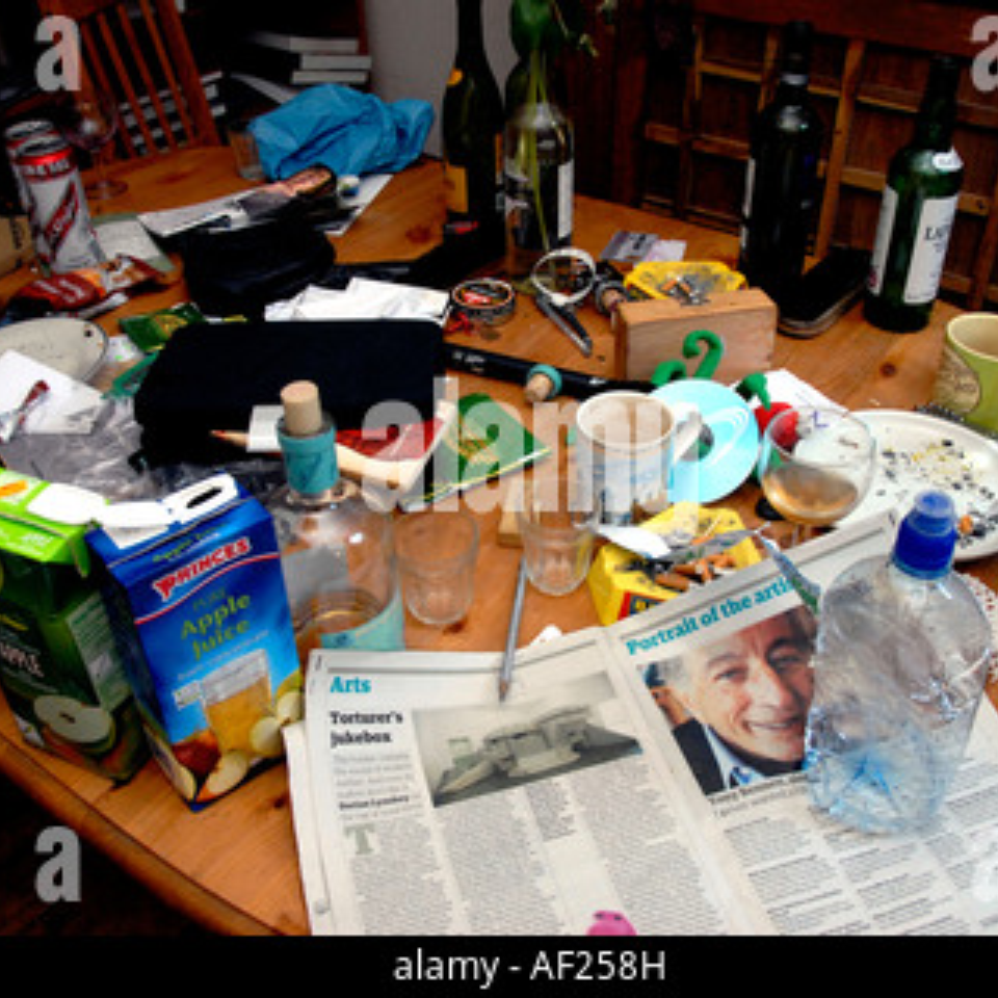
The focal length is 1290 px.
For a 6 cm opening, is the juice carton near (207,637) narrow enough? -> No.
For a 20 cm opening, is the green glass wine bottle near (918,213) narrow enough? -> Yes.
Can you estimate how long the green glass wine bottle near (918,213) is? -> 26.3 cm.
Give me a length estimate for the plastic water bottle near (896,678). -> 22.9 cm.
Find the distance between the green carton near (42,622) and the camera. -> 76.0 cm.
